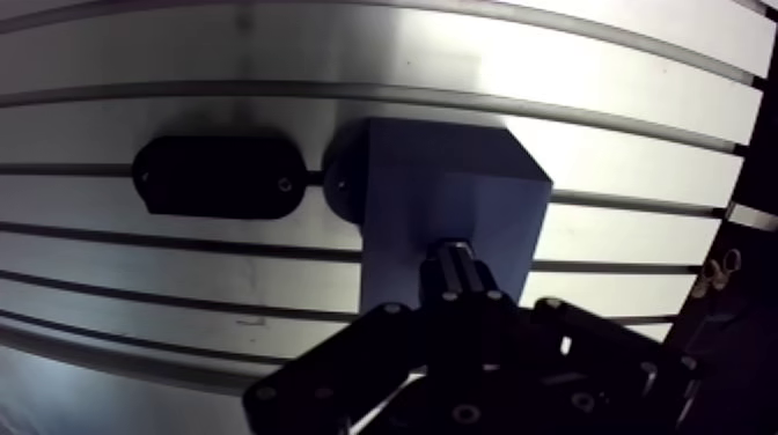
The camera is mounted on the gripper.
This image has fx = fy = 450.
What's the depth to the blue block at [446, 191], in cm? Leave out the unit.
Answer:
17.0
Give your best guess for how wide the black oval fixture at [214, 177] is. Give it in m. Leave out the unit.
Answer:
0.046
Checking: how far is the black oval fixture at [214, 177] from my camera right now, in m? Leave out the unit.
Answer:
0.231
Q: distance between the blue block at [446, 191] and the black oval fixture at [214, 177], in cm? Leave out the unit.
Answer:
13.0
